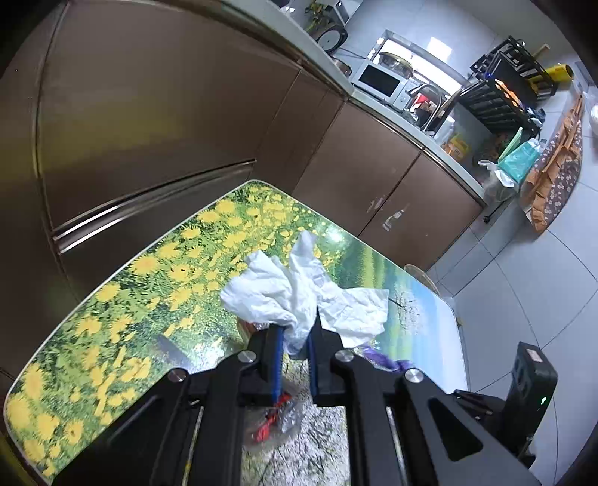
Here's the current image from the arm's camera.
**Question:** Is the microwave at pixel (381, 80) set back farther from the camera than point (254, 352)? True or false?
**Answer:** True.

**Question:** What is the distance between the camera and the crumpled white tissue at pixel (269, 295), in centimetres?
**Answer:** 10.9 cm.

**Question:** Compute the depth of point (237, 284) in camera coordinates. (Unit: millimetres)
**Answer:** 109 mm.

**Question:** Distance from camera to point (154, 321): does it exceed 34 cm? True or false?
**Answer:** False.

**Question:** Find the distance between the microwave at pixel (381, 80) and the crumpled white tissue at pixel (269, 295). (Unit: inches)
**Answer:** 67.6 in.

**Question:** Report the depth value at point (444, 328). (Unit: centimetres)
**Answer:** 40.0 cm.

